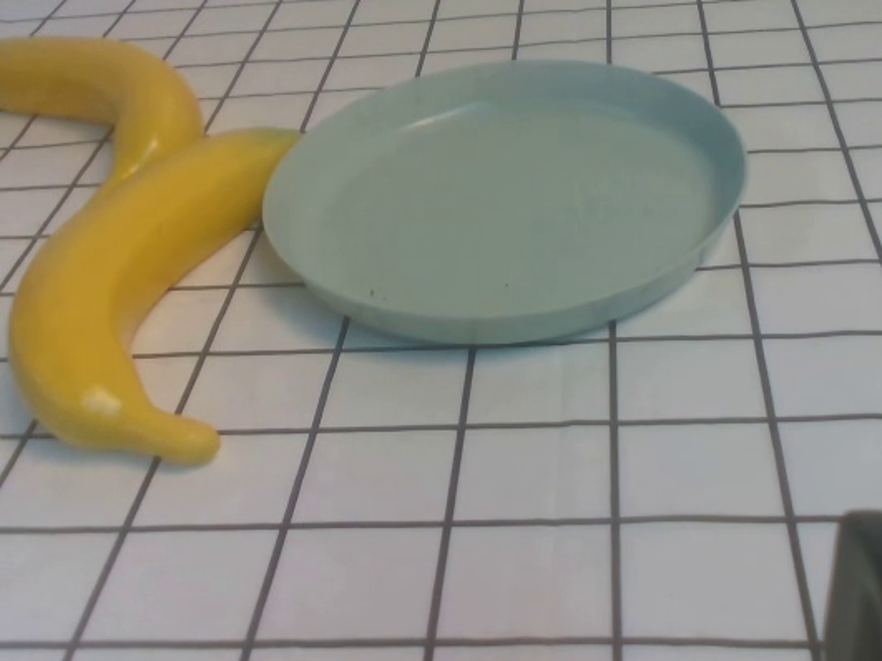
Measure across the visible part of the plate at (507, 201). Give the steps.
True size ~ 17.9 cm
Edges: (264, 202), (738, 202)
Size in the image = 738 - 264 = 474 px
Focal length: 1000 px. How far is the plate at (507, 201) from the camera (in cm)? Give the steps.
Depth = focal length * true size / size in the image = 1000 * 17.9 / 474 = 37.8 cm
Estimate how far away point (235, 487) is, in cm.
30.5
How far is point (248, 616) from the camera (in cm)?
27.0
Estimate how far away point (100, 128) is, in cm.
48.3
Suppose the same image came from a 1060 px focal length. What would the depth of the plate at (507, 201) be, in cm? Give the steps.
Depth = focal length * true size / size in the image = 1060 * 17.9 / 474 = 40.0 cm
